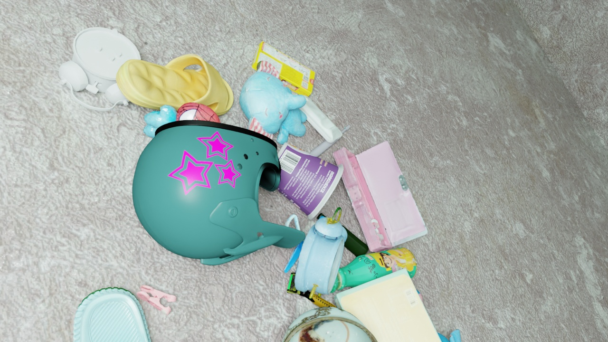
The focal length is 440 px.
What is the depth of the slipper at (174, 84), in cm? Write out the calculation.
Edges: (115, 78), (230, 87)
Physical span across the view: about 20.8 cm
Span in the image = sqrt((230 - 115)^2 + (87 - 78)^2) = 115 px
Distance from the camera = focal length * physical span / span in the image = 440 * 20.8 / 115 = 79.6 cm
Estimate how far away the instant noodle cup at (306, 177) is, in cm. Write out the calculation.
Edges: (278, 153), (340, 179)
Physical span across the view: about 13.1 cm
Span in the image = sqrt((340 - 278)^2 + (179 - 153)^2) = 67 px
Distance from the camera = focal length * physical span / span in the image = 440 * 13.1 / 67 = 86.0 cm
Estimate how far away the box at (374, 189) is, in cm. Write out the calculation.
Edges: (344, 148), (384, 249)
Physical span across the view: about 23.4 cm
Span in the image = sqrt((384 - 344)^2 + (249 - 148)^2) = 109 px
Distance from the camera = focal length * physical span / span in the image = 440 * 23.4 / 109 = 94.5 cm
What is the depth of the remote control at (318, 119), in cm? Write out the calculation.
Edges: (304, 97), (341, 135)
Physical span across the view: about 12.3 cm
Span in the image = sqrt((341 - 304)^2 + (135 - 97)^2) = 53 px
Distance from the camera = focal length * physical span / span in the image = 440 * 12.3 / 53 = 102.1 cm
